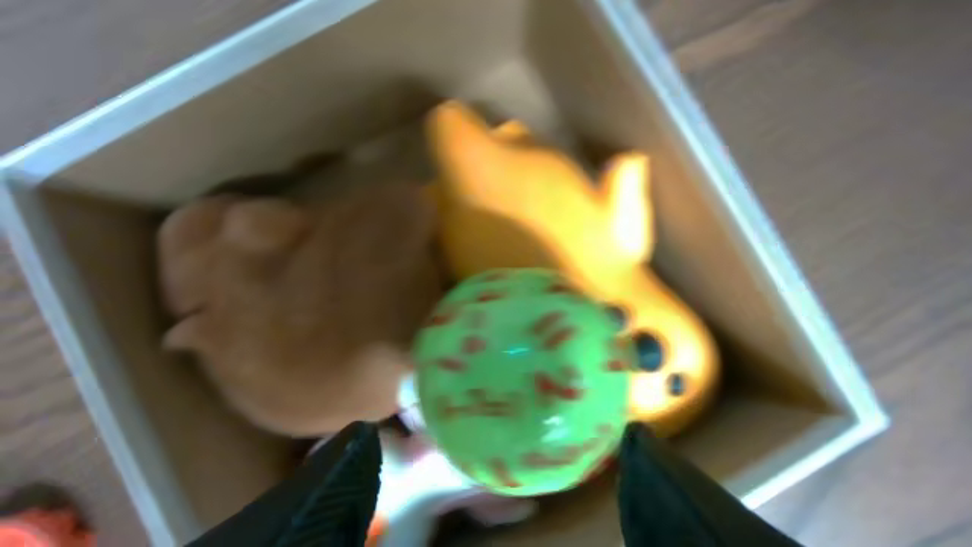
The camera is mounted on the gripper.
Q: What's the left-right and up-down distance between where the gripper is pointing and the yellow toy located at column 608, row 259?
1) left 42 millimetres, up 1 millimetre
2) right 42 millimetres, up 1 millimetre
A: 2)
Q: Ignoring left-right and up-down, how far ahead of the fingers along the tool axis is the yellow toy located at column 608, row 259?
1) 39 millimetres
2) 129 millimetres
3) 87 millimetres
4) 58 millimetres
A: 3)
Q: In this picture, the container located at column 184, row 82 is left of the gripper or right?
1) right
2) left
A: 2)
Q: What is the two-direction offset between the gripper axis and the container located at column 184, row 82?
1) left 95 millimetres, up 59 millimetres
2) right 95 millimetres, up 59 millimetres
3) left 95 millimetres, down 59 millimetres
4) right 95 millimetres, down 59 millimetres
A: 1)
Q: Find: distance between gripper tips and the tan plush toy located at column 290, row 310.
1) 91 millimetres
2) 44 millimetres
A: 1)
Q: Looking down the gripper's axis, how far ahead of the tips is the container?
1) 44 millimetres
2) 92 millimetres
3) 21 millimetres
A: 2)
